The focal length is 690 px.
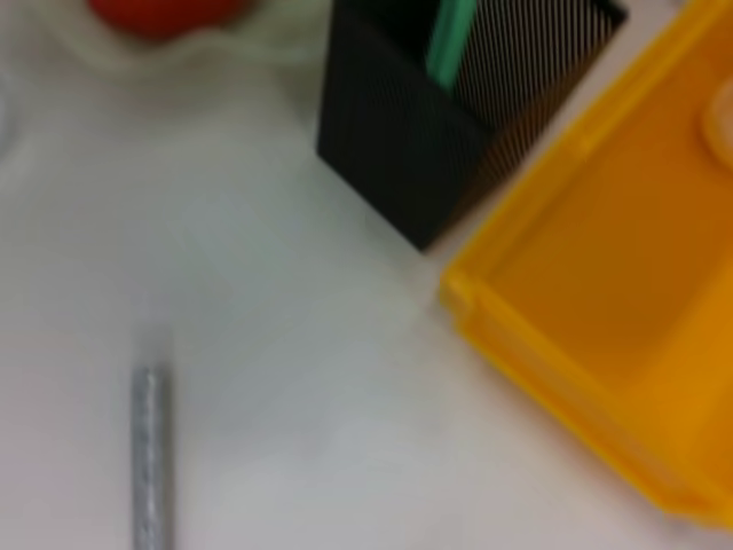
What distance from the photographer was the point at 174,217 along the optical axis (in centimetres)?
30.0

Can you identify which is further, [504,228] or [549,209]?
[549,209]

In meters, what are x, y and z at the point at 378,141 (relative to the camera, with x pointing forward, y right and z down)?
(0.268, 0.002, -0.052)

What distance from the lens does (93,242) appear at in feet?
0.956

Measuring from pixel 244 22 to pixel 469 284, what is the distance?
18.2 centimetres

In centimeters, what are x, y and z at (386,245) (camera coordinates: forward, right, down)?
(31.0, 0.6, -1.4)

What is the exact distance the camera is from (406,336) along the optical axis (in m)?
0.297

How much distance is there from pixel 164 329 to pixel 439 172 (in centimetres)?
12.8

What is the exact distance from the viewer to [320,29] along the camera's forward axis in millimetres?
339

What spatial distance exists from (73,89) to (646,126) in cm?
27.3

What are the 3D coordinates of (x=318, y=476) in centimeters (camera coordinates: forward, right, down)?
(27.3, -2.2, 7.8)

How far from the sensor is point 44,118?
30.7 cm

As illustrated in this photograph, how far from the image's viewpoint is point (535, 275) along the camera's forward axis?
0.314 meters

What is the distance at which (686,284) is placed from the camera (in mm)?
324

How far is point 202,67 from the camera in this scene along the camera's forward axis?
0.327 meters

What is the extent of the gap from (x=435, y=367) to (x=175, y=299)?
11.2cm

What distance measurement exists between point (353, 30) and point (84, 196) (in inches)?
5.70

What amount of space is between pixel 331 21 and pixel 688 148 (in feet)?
0.687

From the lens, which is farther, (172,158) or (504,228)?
(172,158)

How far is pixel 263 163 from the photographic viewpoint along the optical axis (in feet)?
1.033
